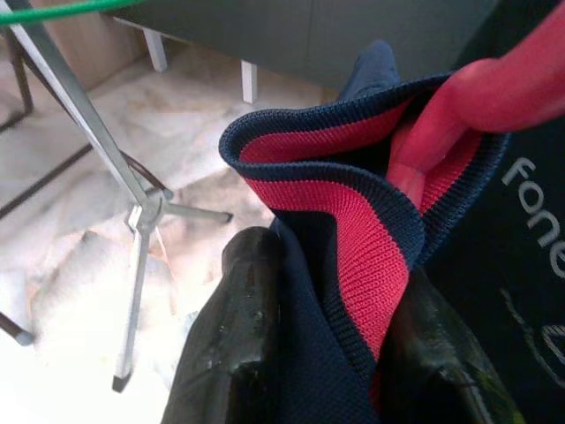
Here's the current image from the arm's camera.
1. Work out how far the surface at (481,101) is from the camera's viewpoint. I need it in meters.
Roughly 0.066 meters.
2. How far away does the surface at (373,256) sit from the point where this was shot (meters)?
I'd estimate 0.062 meters.
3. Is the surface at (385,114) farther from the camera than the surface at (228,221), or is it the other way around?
The surface at (228,221) sits farther back.
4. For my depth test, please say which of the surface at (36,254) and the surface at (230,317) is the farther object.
The surface at (36,254).
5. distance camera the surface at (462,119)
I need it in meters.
About 0.061 meters.
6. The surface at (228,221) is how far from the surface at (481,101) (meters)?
Roughly 0.917 meters in a straight line.
